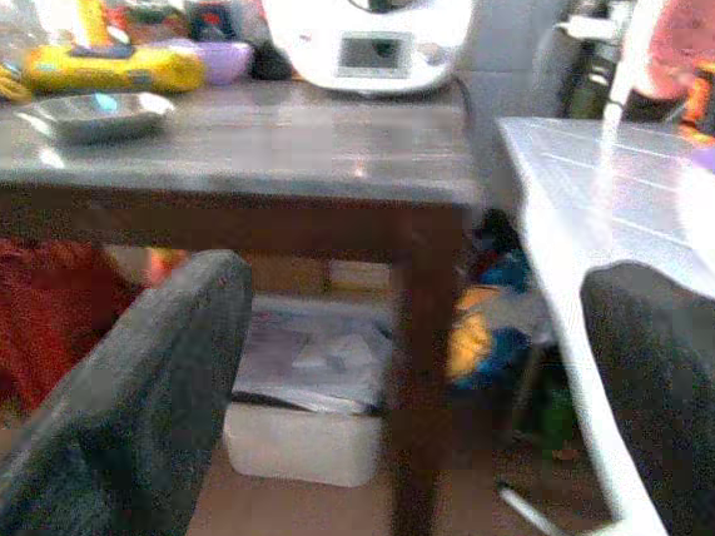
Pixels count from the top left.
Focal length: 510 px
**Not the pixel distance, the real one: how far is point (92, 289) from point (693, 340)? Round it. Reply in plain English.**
Measured point to point, point (92, 289) and point (693, 340) are 93 cm apart.

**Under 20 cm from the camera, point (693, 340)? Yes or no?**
Yes

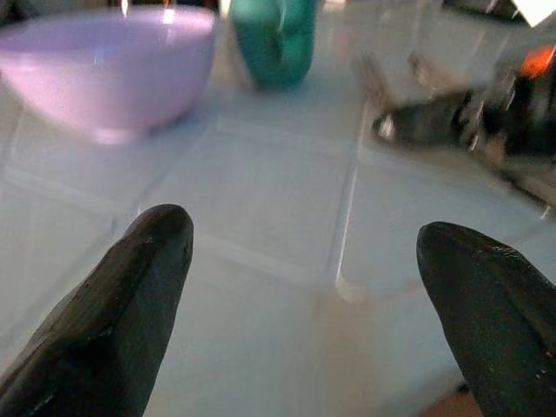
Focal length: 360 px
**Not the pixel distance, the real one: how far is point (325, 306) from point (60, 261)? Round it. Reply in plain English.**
Measured point to point, point (325, 306) and point (60, 261) are 11 cm apart.

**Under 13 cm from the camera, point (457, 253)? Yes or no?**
Yes

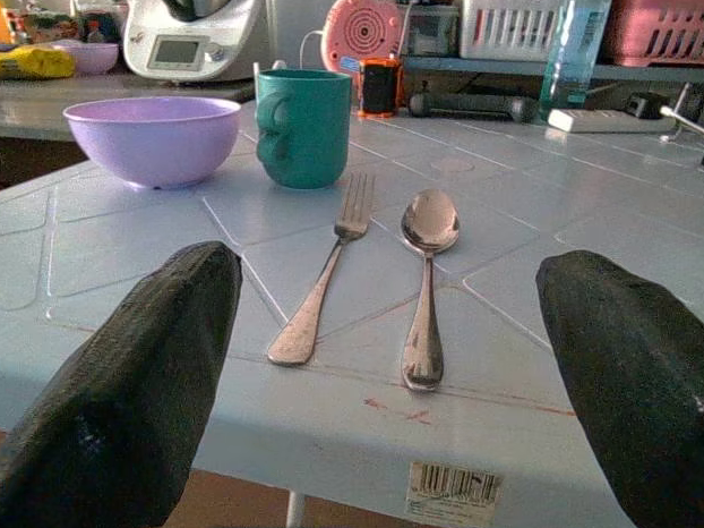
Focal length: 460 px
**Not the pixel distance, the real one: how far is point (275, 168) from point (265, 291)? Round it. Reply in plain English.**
Measured point to point, point (275, 168) and point (265, 291) are 16 cm apart.

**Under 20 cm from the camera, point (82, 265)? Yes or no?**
No

